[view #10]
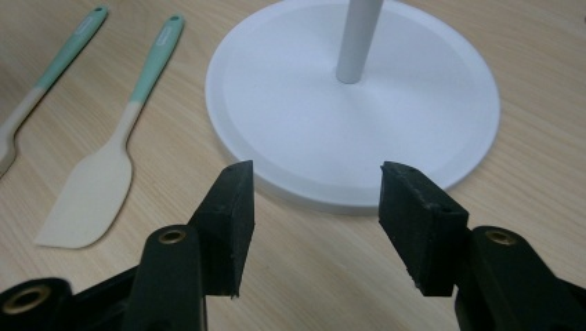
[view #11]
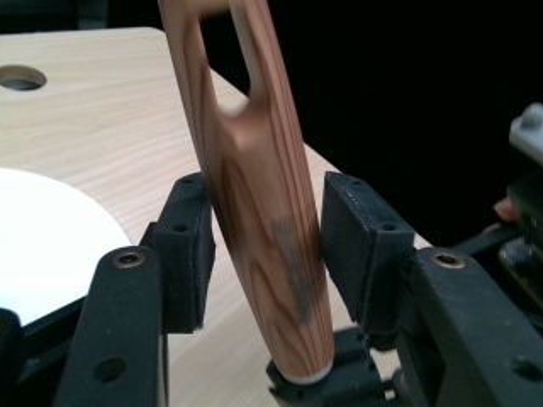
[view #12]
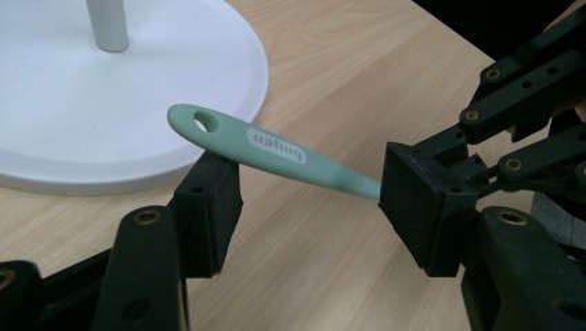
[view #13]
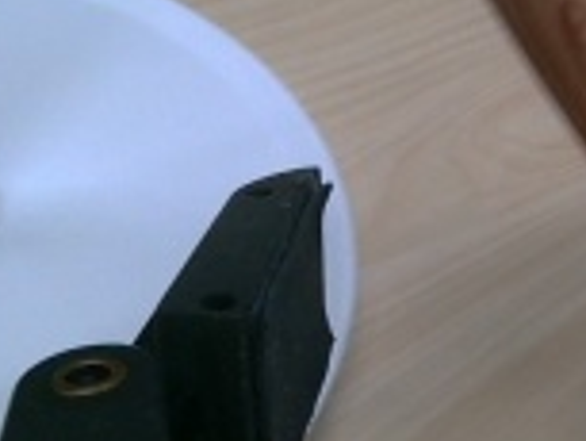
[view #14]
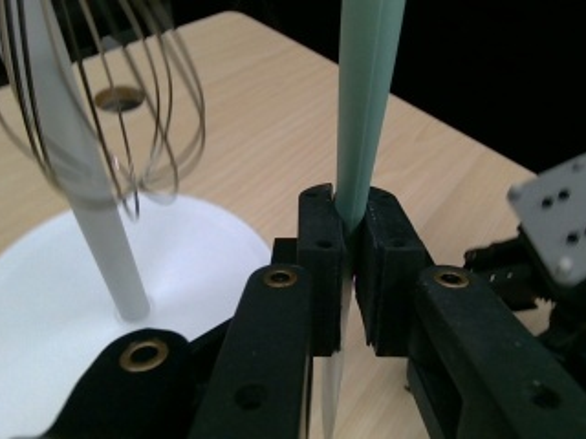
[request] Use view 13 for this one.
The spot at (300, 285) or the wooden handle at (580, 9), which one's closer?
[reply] the spot at (300, 285)
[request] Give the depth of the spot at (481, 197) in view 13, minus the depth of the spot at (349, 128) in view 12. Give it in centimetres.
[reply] 4.3 centimetres
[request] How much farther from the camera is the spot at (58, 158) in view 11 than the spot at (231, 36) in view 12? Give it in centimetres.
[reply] 7.9 centimetres
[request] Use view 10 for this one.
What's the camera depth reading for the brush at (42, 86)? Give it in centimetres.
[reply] approx. 22.4 centimetres
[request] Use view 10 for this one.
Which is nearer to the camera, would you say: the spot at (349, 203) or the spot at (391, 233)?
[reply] the spot at (391, 233)
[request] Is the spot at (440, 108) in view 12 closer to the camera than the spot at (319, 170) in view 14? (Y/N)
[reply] Y
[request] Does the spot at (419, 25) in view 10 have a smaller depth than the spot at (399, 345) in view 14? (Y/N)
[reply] N
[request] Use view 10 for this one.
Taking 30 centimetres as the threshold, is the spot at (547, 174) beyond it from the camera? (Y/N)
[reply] N
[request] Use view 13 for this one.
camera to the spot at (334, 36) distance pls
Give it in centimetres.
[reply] approx. 31.4 centimetres
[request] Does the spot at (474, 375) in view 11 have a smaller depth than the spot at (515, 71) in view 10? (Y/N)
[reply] Y
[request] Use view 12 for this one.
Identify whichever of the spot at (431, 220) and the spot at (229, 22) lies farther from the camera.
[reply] the spot at (229, 22)
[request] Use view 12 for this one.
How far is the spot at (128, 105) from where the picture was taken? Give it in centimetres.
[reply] approx. 17.3 centimetres
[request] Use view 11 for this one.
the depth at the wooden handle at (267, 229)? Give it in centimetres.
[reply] approx. 9.2 centimetres
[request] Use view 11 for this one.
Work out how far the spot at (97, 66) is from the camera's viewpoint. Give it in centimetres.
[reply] approx. 43.2 centimetres
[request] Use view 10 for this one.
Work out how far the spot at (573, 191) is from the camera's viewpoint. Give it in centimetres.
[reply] approx. 18.5 centimetres
